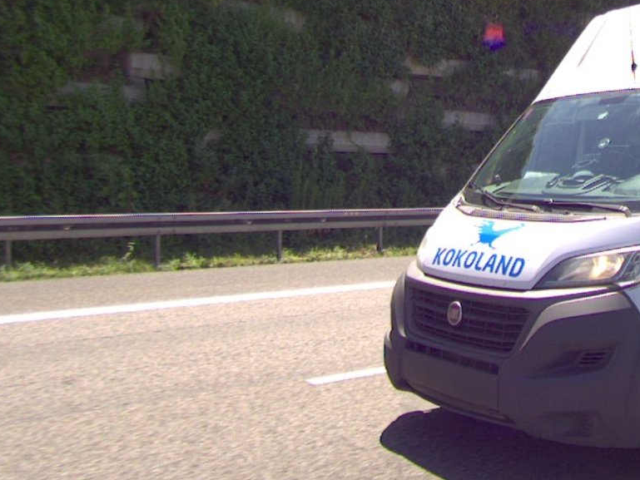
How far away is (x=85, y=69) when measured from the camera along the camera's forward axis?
16.1 metres

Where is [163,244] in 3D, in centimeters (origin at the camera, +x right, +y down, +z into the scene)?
(-258, 5, 1505)

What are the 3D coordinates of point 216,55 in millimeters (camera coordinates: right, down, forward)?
(-1915, -3413, 16367)

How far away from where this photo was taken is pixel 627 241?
13.6ft

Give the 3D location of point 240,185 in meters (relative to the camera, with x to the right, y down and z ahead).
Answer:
(-1.47, -1.04, 16.77)

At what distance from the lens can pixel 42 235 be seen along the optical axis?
12.3 metres

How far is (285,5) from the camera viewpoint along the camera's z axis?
17.7m

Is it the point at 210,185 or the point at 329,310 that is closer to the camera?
the point at 329,310

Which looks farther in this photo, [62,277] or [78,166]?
[78,166]

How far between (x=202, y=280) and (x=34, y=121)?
559 cm

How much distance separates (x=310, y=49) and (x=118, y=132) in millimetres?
4445

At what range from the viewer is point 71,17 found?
15312 millimetres

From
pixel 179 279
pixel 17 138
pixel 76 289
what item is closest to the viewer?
pixel 76 289

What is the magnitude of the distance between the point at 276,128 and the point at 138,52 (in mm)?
2874

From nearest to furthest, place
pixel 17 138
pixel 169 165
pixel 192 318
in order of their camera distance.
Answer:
pixel 192 318 < pixel 17 138 < pixel 169 165

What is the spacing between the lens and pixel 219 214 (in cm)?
1340

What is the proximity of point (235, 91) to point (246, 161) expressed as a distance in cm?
142

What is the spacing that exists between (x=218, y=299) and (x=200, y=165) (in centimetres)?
683

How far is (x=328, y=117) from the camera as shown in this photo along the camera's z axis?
18149mm

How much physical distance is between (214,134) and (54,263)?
448cm

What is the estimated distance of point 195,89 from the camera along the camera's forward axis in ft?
53.3

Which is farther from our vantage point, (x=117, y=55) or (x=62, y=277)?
(x=117, y=55)

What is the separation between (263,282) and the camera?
11.0m
